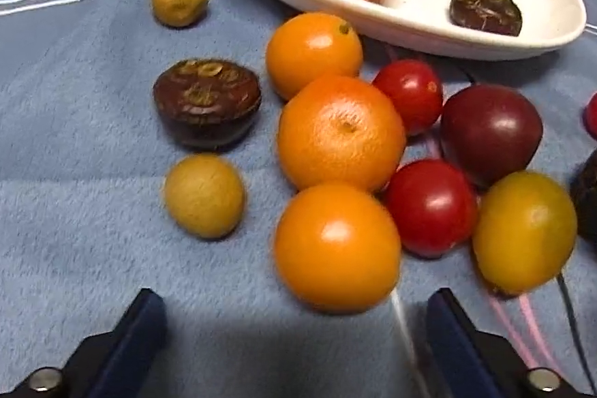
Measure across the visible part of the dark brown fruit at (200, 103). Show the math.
Physical size ≈ 3.8 cm
Edges: (155, 103), (260, 103)
Apparent size = 260 - 155 = 105 px
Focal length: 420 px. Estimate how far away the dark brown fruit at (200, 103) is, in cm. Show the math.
Distance = focal length * physical size / apparent size = 420 * 3.8 / 105 = 15.2 cm
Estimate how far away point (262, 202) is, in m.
0.144
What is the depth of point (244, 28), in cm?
19.3
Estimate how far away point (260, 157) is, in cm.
15.4
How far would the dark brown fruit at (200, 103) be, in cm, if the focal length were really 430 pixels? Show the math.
Distance = focal length * physical size / apparent size = 430 * 3.8 / 105 = 15.6 cm
